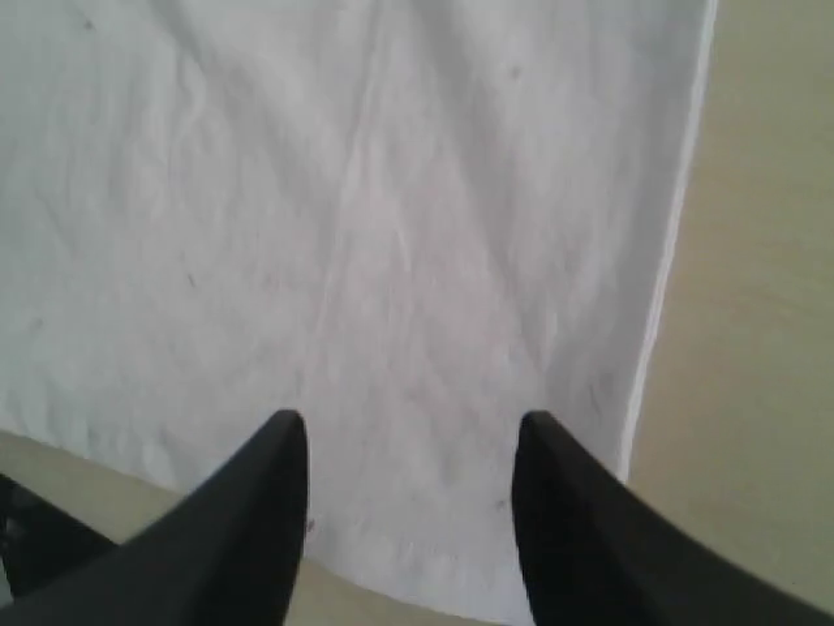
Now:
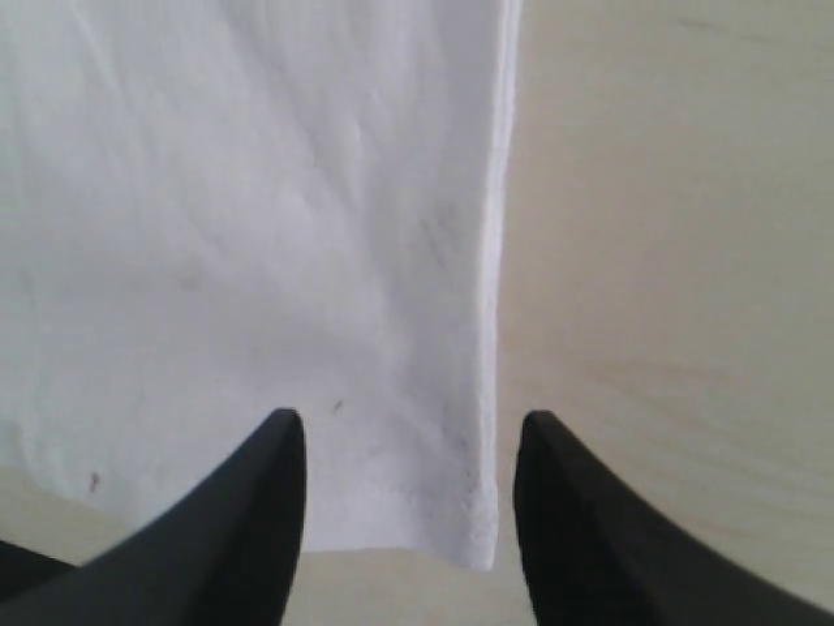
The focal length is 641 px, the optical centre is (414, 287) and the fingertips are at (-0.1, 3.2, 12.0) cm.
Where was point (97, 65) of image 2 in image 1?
[401, 258]
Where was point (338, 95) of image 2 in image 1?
[547, 298]
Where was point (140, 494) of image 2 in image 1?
[343, 542]
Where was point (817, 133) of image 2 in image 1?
out of view
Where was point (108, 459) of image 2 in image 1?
[327, 512]
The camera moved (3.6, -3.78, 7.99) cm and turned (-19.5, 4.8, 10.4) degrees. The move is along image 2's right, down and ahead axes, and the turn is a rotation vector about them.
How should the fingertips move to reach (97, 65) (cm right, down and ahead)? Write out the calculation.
Match in image 1: (401, 258)
Lens distortion: small
Without the rotation = (401, 258) rotated by (19.5, -4.8, -10.4) degrees = (317, 36)
Shift in x = 317 - 97 = 220 px
Pixels from centre = 317 - 414 = -97 px
Depth = (focal length × move right - pixels from centre × move ahead) / shift = (641 × 3.6 - (-97) × 7.99) / 220 = (2307.6 - (-775.03)) / 220 = 3082.63 / 220 = 14.0 cm
Right of the camera = (x - centre x) × depth / focal length = (97 - 414) × 14.0 / 641 = -6.9 cm
Down from the camera = (y - centre y) × depth / focal length = (65 - 287) × 14.0 / 641 = -4.8 cm
From the fingertips = (right, down, depth) - fingertips = (-6.9, -4.8, 14.0) - (-0.1, 3.2, 12.0) = (-6.8, -8.0, 2.0) cm
If I closed now, would that point be between the fingertips? no
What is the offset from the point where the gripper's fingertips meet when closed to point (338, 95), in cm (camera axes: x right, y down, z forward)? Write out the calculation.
Match in image 1: (547, 298)
Lens distortion: small
Without the rotation = (547, 298) rotated by (19.5, -4.8, -10.4) degrees = (477, 54)
Shift in x = 477 - 338 = 139 px
Pixels from centre = 477 - 414 = 63 px
Depth = (focal length × move right - pixels from centre × move ahead) / shift = (641 × 3.6 - 63 × 7.99) / 139 = (2307.6 - 503.37) / 139 = 1804.23 / 139 = 13.0 cm
Right of the camera = (x - centre x) × depth / focal length = (338 - 414) × 13.0 / 641 = -1.5 cm
Down from the camera = (y - centre y) × depth / focal length = (95 - 287) × 13.0 / 641 = -3.9 cm
From the fingertips = (right, down, depth) - fingertips = (-1.5, -3.9, 13.0) - (-0.1, 3.2, 12.0) = (-1.4, -7.1, 1.0) cm
If I closed now, would that point be between the fingertips? no
